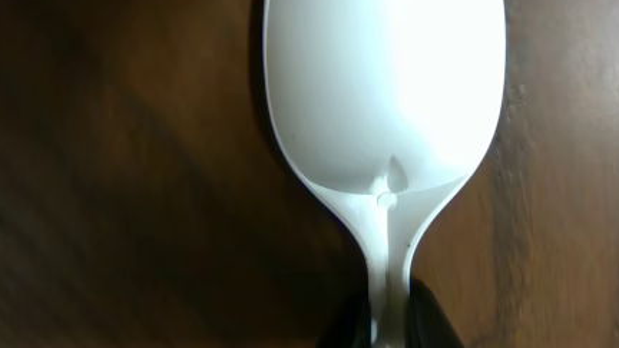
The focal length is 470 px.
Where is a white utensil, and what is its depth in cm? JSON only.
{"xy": [386, 15], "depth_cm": 6.6}
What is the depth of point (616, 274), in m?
0.091
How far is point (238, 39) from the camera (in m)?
0.072
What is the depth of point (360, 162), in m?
0.076
